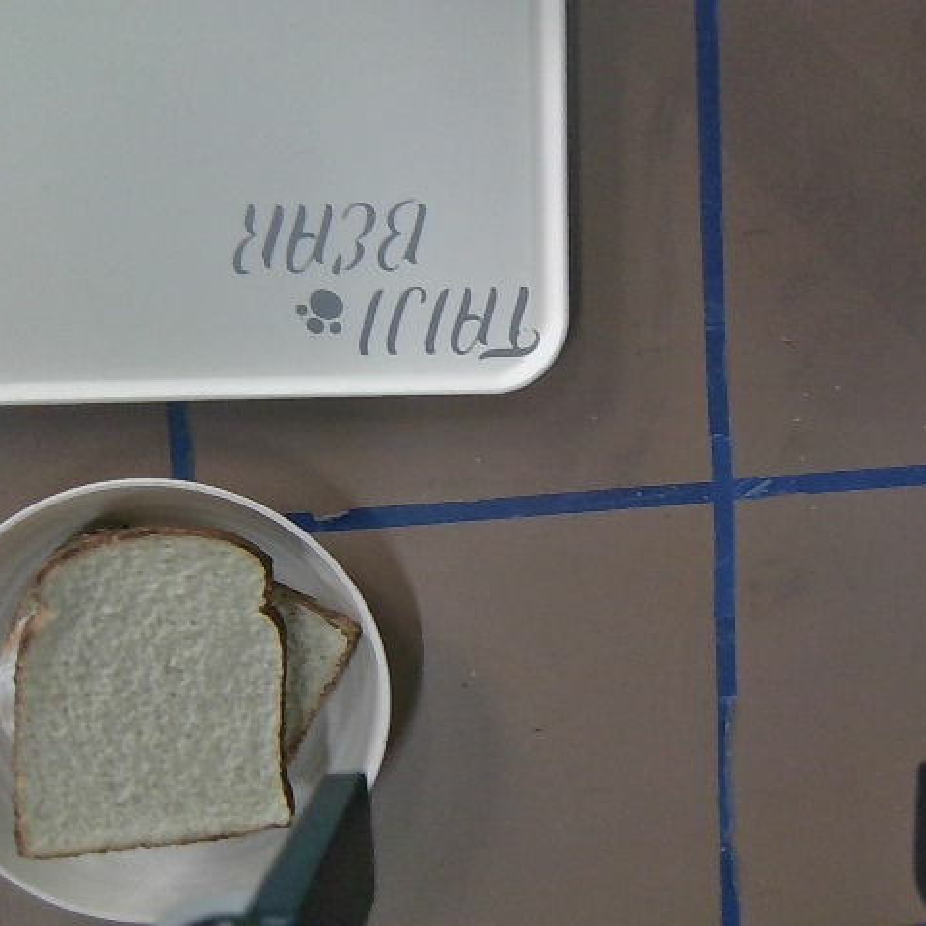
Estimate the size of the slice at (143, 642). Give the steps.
Actual size ≈ 13.3 cm
Endpoints: (138, 529), (154, 843)
Apparent size = √((154 - 138)² + (843 - 529)²) = 314 px
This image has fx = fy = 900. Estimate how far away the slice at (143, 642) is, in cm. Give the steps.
Distance from the camera = focal length × actual size / apparent size = 900 × 13.3 / 314 = 38.1 cm
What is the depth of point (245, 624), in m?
0.373
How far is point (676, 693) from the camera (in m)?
0.433
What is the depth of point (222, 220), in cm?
39.0
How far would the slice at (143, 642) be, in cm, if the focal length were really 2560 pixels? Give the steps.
Distance from the camera = focal length × actual size / apparent size = 2560 × 13.3 / 314 = 108.4 cm
